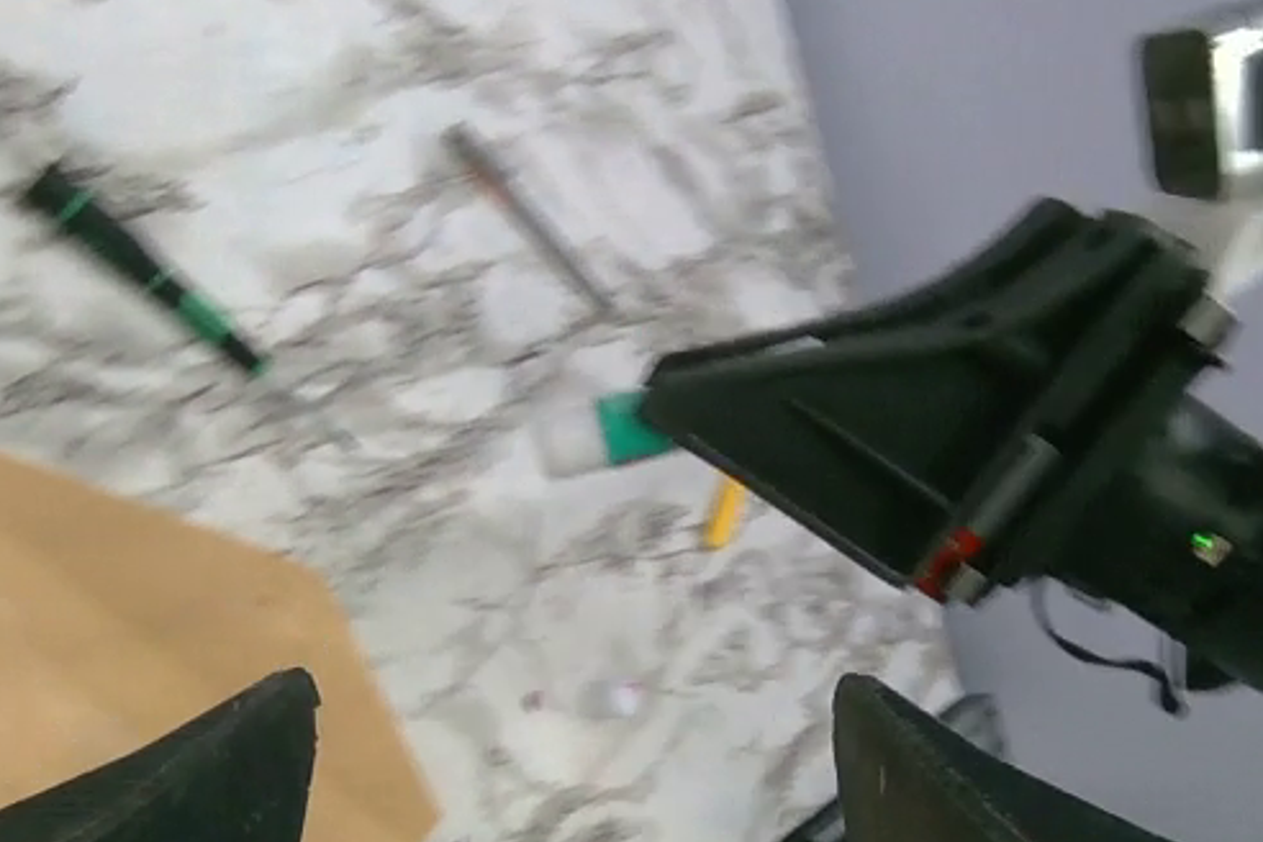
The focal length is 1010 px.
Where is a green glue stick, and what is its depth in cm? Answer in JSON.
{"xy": [601, 435], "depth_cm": 26.0}
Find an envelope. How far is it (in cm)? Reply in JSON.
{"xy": [32, 622], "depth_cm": 32.4}
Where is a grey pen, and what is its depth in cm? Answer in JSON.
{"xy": [476, 157], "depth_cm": 50.8}
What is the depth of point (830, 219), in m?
0.806
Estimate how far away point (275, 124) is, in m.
0.429
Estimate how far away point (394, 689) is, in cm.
42.7
